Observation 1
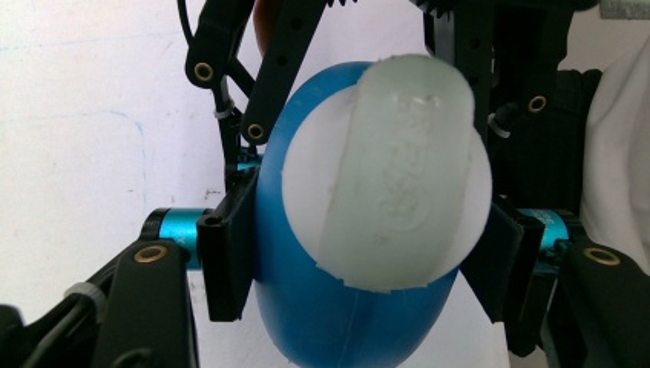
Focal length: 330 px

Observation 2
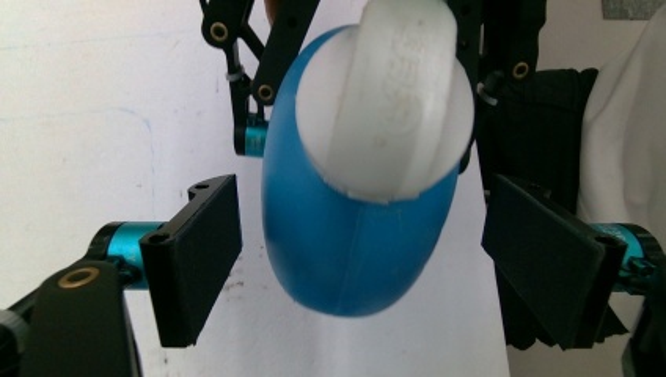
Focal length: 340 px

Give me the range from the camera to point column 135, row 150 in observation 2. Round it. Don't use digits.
Thirty-two centimetres
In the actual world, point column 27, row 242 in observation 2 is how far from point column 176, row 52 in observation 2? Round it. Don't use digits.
Twenty-two centimetres
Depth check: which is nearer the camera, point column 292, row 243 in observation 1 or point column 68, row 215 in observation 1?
Point column 292, row 243 in observation 1
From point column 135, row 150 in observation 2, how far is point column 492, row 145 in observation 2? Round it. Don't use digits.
Forty-one centimetres
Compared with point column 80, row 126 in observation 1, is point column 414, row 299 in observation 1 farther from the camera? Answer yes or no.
No
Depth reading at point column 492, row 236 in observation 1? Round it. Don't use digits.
Eight centimetres
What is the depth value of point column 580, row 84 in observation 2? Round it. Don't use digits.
Forty-one centimetres
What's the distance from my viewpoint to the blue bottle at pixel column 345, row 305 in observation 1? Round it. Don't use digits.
Eight centimetres
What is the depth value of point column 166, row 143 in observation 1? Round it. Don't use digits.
Thirty centimetres
